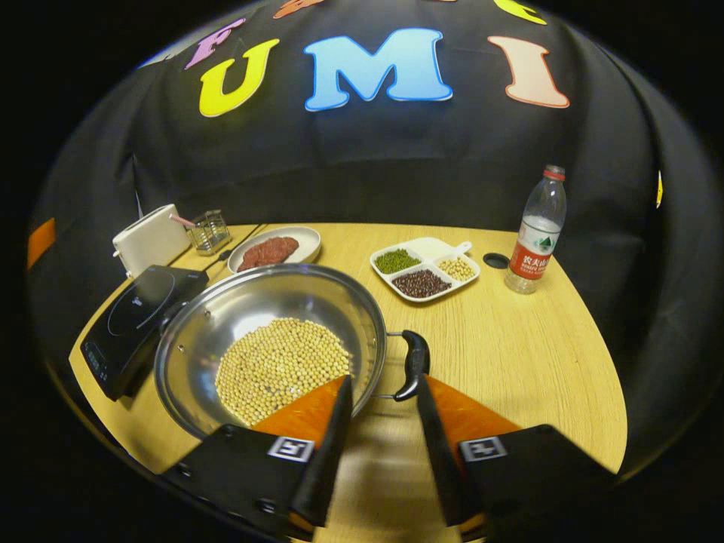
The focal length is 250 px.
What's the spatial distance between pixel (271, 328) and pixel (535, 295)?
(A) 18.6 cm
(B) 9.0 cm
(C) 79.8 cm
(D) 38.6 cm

(D)

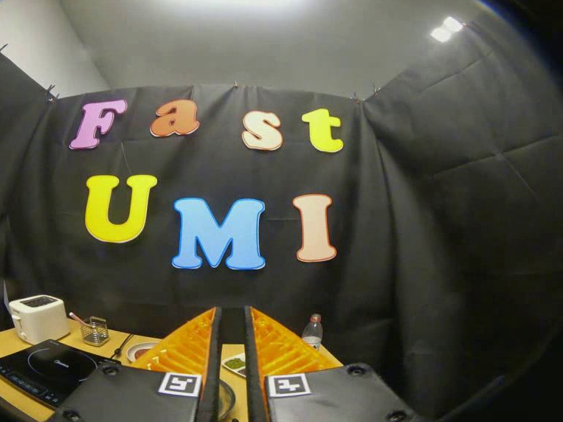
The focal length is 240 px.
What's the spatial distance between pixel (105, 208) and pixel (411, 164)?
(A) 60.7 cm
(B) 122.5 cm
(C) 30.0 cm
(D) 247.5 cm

(B)

